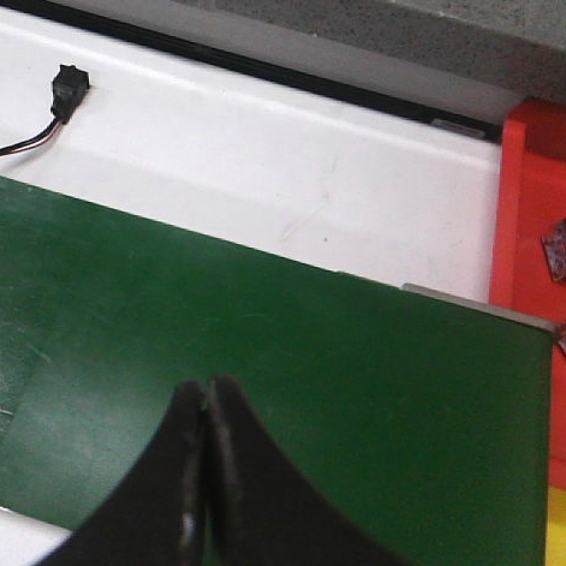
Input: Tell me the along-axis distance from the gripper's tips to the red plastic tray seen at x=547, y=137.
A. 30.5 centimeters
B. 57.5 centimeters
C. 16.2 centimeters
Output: A. 30.5 centimeters
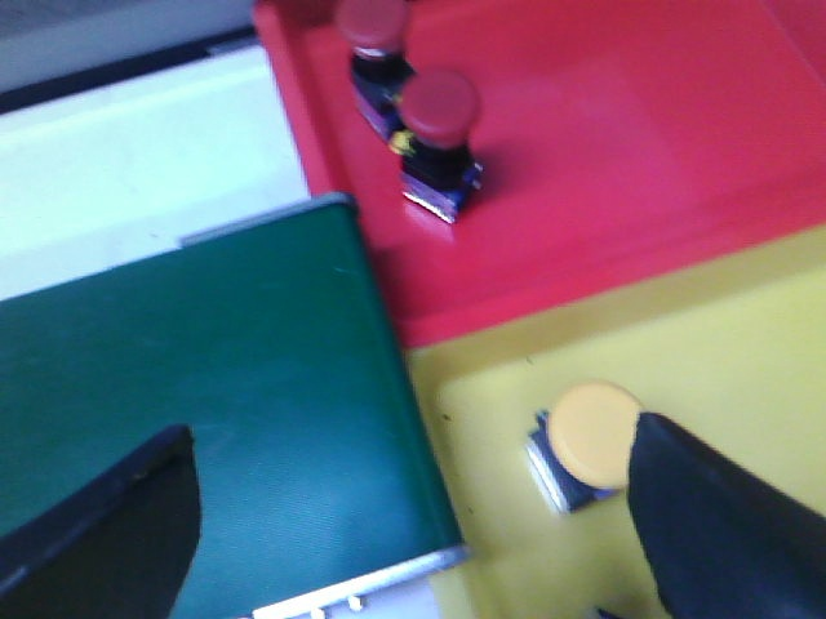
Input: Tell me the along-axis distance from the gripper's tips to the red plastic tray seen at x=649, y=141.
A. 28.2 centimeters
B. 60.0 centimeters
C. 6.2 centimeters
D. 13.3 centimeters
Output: A. 28.2 centimeters
